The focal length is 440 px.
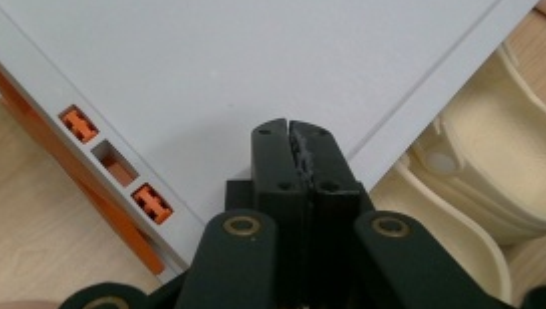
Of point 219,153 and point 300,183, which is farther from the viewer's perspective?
point 219,153

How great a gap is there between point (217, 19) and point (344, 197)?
2.74 inches

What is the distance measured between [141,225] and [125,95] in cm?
3.4

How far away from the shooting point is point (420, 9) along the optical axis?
0.140 metres

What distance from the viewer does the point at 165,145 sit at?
106mm

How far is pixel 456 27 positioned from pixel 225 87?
3.06 inches

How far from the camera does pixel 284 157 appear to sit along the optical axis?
87 millimetres

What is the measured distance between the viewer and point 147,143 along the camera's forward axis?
4.14 inches

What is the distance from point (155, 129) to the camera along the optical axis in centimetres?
10.7

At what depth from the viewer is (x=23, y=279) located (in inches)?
9.34

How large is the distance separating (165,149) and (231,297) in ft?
0.186

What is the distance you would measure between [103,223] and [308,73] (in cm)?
18.7

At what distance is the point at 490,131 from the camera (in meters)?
0.324

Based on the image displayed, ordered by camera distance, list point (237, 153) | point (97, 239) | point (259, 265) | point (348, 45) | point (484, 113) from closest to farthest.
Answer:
point (259, 265) < point (237, 153) < point (348, 45) < point (97, 239) < point (484, 113)

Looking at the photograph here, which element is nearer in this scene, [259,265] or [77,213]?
[259,265]

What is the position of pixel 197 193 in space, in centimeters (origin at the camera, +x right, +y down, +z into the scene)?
(-1.8, 0.9, 10.0)

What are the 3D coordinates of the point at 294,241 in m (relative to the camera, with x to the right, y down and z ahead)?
(0.004, 0.016, 0.079)

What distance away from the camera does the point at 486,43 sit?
0.140 meters

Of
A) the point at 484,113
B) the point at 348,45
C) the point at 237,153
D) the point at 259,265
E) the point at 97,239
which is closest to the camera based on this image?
the point at 259,265

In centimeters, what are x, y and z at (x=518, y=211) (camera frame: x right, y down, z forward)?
(14.3, 3.3, 26.3)

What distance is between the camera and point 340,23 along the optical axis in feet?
0.431

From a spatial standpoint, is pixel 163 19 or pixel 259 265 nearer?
pixel 259 265

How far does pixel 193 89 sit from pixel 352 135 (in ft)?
0.145
